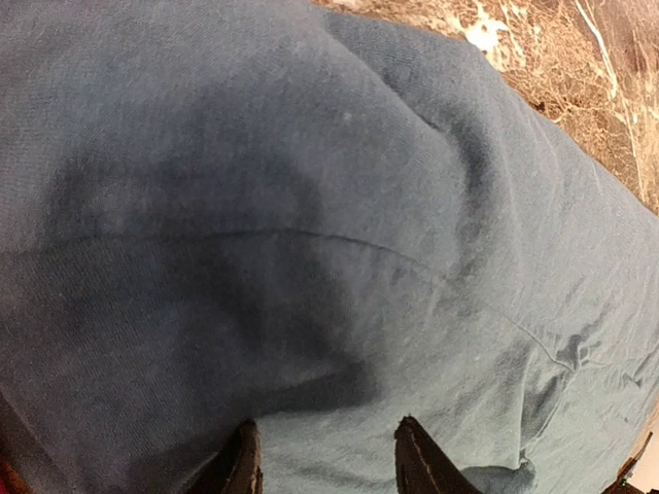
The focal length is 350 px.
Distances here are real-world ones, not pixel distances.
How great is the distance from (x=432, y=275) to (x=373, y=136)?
0.04 metres

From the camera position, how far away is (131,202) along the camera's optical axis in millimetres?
68

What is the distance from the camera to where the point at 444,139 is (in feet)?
0.30

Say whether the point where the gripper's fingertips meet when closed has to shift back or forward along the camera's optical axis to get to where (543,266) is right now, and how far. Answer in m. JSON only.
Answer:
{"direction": "forward", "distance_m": 0.030}

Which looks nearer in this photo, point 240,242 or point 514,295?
point 240,242

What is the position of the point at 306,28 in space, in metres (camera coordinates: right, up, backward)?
(-0.004, 0.054, -0.076)

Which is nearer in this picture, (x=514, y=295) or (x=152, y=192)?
(x=152, y=192)

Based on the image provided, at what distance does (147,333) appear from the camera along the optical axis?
73 millimetres

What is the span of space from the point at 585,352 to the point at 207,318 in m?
0.20

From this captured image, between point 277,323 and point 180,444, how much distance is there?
0.04 meters

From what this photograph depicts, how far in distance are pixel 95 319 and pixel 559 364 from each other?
7.66 inches

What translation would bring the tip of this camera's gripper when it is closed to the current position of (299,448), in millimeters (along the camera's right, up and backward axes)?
(-9, -7, -4)

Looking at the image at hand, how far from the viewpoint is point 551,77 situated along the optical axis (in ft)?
0.39

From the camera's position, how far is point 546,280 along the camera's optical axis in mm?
125

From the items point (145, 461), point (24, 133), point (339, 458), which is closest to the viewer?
point (24, 133)

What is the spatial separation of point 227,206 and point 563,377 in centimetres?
18.4

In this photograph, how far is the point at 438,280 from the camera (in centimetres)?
10.2

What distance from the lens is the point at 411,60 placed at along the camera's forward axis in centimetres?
8.4

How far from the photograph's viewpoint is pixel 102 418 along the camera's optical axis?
72mm

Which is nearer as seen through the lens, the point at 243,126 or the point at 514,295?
the point at 243,126

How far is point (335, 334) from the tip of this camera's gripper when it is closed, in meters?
0.03

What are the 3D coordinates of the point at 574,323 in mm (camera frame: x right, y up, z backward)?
(129, -38, -145)

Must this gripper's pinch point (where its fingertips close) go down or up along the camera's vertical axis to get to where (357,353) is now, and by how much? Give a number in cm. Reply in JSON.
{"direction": "up", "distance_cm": 2.4}

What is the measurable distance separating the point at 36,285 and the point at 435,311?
0.357 ft

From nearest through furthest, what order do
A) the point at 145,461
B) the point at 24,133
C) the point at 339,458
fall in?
1. the point at 24,133
2. the point at 145,461
3. the point at 339,458

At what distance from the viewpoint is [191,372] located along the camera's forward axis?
7.8 centimetres

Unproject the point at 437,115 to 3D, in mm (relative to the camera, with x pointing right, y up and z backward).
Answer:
(32, 37, -90)
